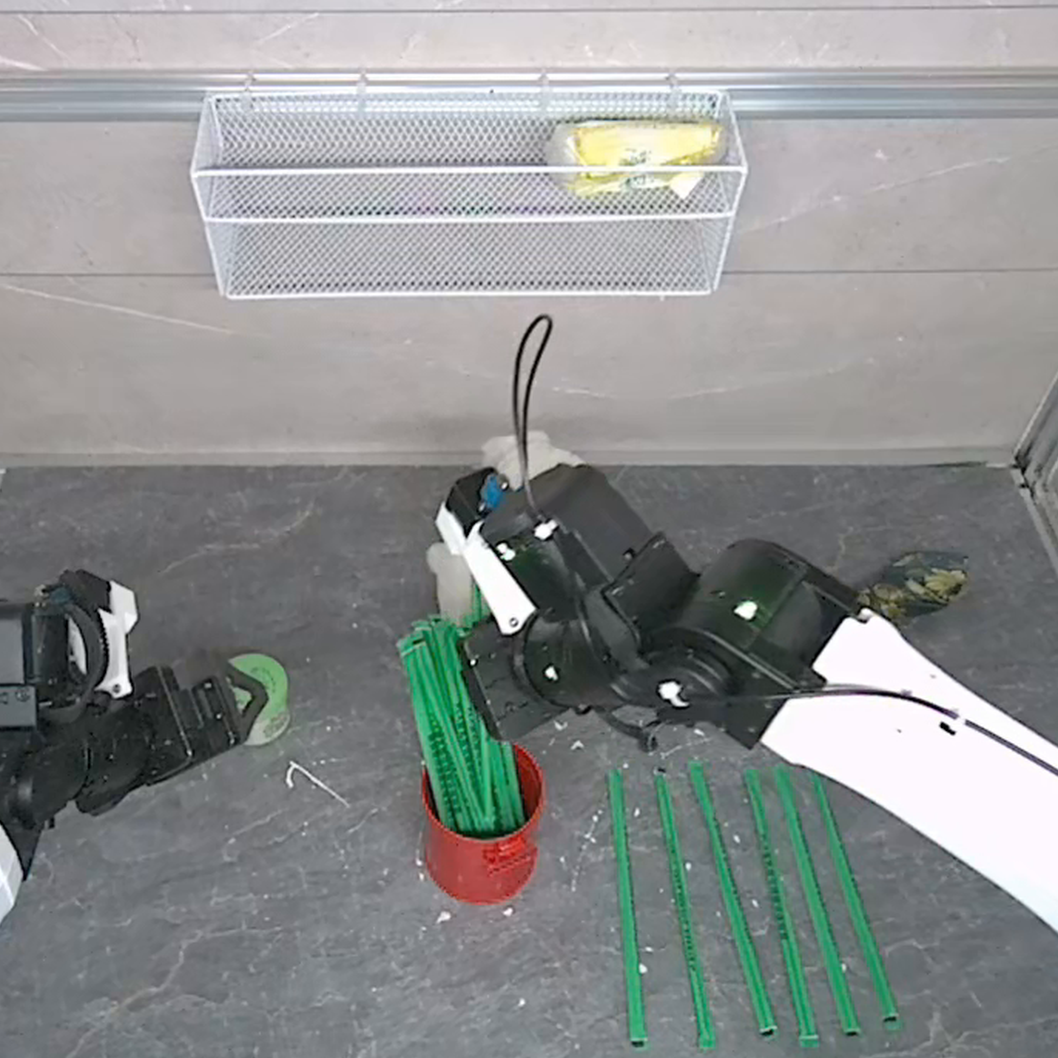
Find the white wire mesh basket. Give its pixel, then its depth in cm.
(620, 192), 90.8 cm
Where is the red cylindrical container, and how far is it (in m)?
(480, 870), 0.853 m
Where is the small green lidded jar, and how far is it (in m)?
(264, 670), 1.003 m
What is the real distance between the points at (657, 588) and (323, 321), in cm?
68.1
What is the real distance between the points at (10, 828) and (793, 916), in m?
0.63
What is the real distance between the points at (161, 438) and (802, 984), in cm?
84.7
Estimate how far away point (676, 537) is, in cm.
117.0
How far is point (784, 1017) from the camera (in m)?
0.86
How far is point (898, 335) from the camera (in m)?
1.15
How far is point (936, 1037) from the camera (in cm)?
85.3
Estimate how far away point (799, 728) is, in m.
0.48
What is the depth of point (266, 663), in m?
1.00
